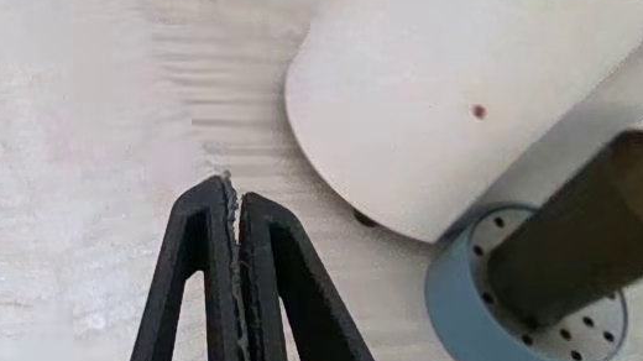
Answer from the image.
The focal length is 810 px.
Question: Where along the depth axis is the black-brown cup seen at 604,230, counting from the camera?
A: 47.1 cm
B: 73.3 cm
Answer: A

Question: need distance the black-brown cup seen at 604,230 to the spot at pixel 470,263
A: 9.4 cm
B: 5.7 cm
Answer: A

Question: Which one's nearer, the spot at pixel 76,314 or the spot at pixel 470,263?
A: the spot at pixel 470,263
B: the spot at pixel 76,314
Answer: B

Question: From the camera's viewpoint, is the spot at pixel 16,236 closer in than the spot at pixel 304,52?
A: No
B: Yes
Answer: B

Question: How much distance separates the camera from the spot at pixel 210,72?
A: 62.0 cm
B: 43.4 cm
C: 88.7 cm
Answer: A

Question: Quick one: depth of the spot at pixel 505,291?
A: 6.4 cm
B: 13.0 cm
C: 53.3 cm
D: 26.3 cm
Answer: C

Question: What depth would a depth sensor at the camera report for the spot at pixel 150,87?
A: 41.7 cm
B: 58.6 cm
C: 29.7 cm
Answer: B

